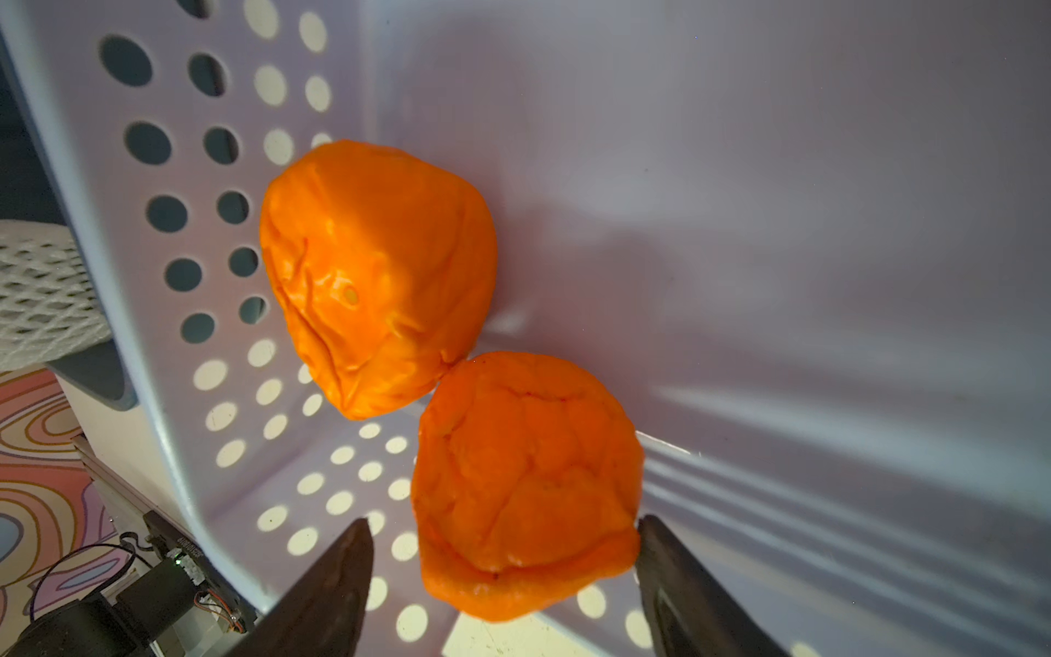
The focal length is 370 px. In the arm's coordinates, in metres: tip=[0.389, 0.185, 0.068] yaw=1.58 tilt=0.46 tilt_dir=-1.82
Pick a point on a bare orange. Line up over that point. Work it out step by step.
Bare orange: pixel (523, 483)
Spot straight below the gripper: (510, 537)
Gap right in the picture: about 0.004 m
Gap up in the picture: about 0.018 m
Picture right, in the arm's axes = (cos(yaw), sin(yaw)) = (cos(1.58), sin(1.58)) = (-0.009, 1.000)
Picture up, in the arm's axes = (-sin(yaw), cos(yaw)) = (-1.000, -0.009)
Move = gap right * picture right + gap up * picture up = 0.004 * (-0.009, 1.000) + 0.018 * (-1.000, -0.009) = (-0.018, 0.004) m
Target = tip + move = (0.389, 0.185) + (-0.018, 0.004) = (0.371, 0.189) m
Distance to move = sqrt((-0.018)^2 + 0.004^2) = 0.018 m
Already lined up (within 0.02 m)? 0.018 < 0.02, so yes
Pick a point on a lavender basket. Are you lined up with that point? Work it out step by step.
Lavender basket: pixel (797, 228)
Spot straight below the gripper: (510, 537)
Gap right in the picture: about 0.055 m
Gap up in the picture: about 0.071 m
Picture right, in the arm's axes = (cos(yaw), sin(yaw)) = (cos(1.58), sin(1.58)) = (-0.009, 1.000)
Picture up, in the arm's axes = (-sin(yaw), cos(yaw)) = (-1.000, -0.009)
Move = gap right * picture right + gap up * picture up = 0.055 * (-0.009, 1.000) + 0.071 * (-1.000, -0.009) = (-0.071, 0.054) m
Target = tip + move = (0.389, 0.185) + (-0.071, 0.054) = (0.318, 0.239) m
Distance to move = sqrt((-0.071)^2 + 0.054^2) = 0.089 m
Lined up (within 0.02 m)? 0.089 >= 0.02, so no
